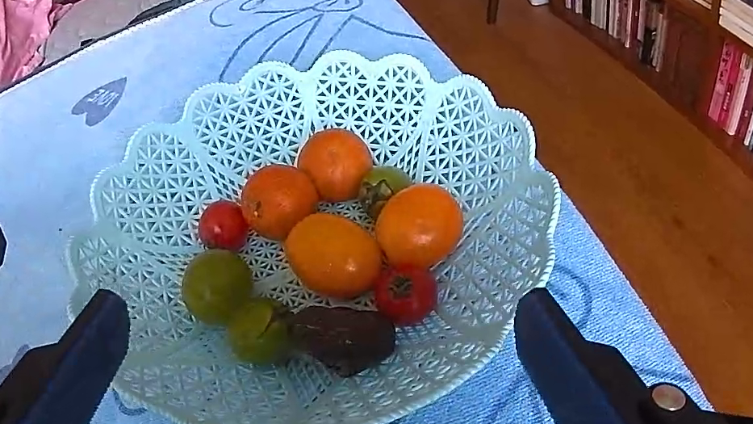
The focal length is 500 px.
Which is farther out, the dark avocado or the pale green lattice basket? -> the pale green lattice basket
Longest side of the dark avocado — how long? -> 41 mm
